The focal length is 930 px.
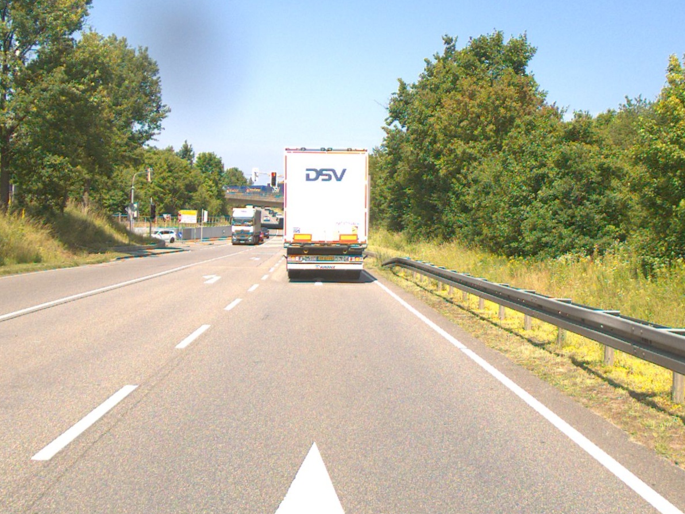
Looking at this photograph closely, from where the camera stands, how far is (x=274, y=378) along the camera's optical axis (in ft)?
31.9

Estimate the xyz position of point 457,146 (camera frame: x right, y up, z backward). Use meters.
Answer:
(5.69, 5.21, -45.77)

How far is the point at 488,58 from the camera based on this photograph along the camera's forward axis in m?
53.1

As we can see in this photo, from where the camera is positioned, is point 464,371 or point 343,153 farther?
point 343,153

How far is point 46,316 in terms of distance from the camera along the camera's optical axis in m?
16.1

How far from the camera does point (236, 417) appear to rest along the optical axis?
775 cm

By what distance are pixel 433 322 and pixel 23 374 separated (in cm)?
815

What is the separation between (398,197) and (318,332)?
55833 millimetres

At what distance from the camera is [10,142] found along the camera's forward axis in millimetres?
48100

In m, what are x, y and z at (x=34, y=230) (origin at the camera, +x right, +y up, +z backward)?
(-15.89, 1.29, -47.95)

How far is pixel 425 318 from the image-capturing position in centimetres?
1698

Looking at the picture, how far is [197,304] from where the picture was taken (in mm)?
19190

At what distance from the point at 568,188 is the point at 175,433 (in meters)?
22.2

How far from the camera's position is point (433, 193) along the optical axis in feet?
181

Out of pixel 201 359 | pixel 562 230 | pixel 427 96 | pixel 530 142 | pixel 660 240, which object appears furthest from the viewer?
pixel 427 96

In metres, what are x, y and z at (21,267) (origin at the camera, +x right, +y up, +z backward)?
(-11.61, -0.37, -33.66)

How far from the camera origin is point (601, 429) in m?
7.30

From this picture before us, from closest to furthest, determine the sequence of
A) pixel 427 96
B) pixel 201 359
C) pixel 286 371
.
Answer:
pixel 286 371, pixel 201 359, pixel 427 96

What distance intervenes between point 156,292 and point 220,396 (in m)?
14.6

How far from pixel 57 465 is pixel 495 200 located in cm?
3080

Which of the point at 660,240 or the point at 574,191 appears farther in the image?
the point at 574,191

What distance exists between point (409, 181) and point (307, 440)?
54.4 metres

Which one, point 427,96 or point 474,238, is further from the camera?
point 427,96
